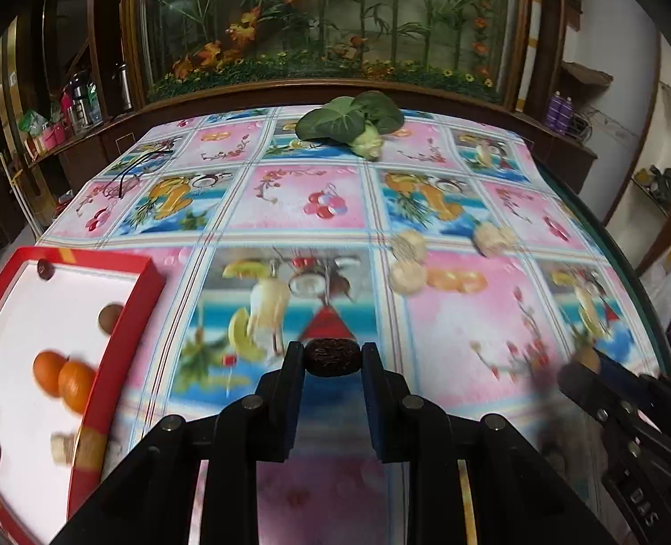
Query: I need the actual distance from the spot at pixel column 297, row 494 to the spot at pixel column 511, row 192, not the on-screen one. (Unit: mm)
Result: 394 millimetres
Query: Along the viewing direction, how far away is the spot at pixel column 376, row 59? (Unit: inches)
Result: Close to 36.3 inches.
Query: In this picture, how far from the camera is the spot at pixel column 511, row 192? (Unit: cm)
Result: The depth is 30.7 centimetres.
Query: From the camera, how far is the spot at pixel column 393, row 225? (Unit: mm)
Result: I'd say 236 millimetres.
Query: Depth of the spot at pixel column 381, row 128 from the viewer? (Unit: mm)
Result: Depth: 338 millimetres.
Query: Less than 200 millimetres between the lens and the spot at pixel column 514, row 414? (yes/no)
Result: Yes
